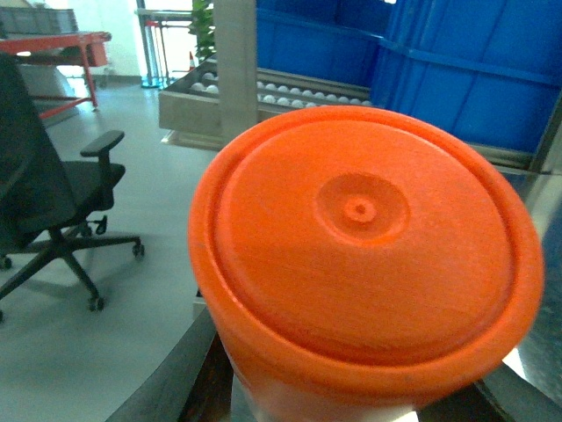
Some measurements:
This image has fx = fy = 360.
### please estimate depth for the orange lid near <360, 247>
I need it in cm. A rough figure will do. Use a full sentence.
In camera coordinates, the orange lid near <360, 247> has a depth of 6 centimeters.

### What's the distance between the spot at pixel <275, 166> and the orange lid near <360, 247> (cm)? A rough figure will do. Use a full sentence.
Taking depth into account, the spot at pixel <275, 166> and the orange lid near <360, 247> are 2 centimeters apart.

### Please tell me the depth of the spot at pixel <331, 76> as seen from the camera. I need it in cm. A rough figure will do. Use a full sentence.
In this image, the depth of the spot at pixel <331, 76> is roughly 114 centimeters.

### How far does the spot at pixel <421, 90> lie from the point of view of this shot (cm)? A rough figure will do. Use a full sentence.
The spot at pixel <421, 90> lies at roughly 71 centimeters from the camera.

